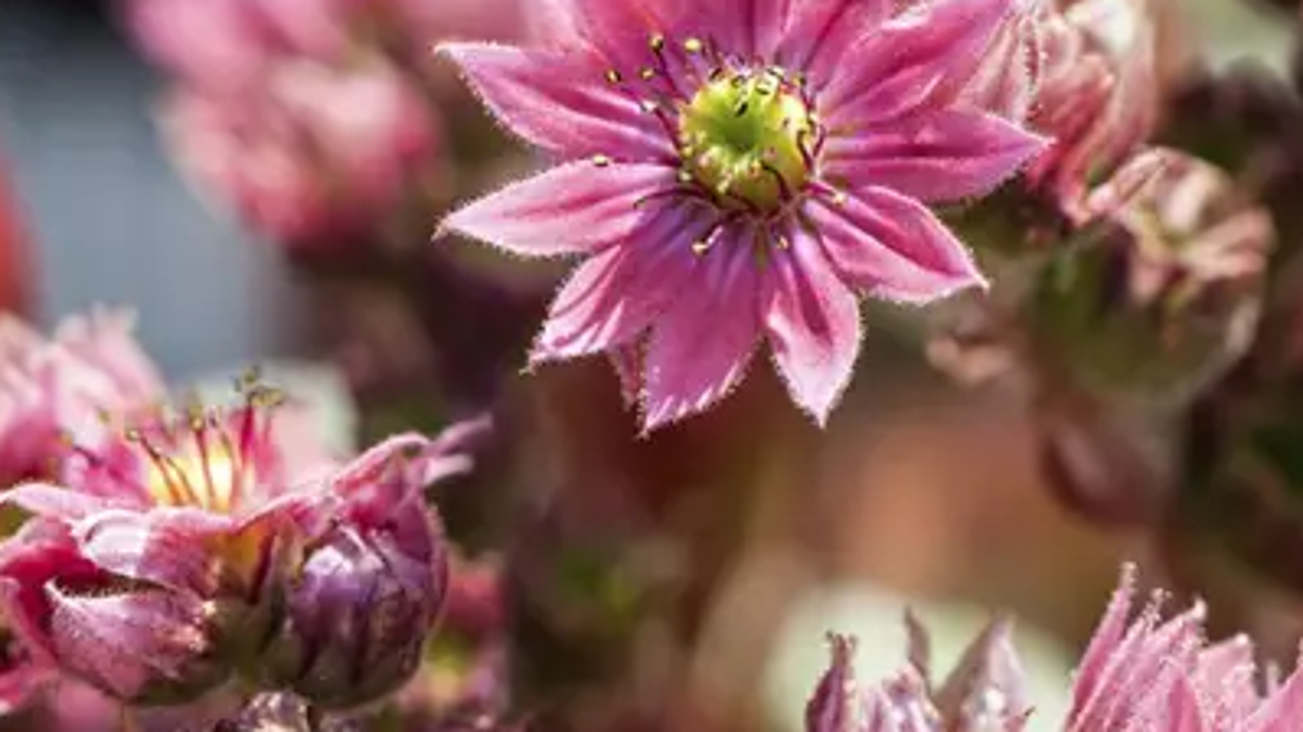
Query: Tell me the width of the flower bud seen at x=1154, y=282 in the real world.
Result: 1 centimeter
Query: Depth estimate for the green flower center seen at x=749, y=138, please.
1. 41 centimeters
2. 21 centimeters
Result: 2
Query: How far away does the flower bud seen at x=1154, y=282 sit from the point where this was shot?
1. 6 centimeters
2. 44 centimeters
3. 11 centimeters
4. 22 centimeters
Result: 4
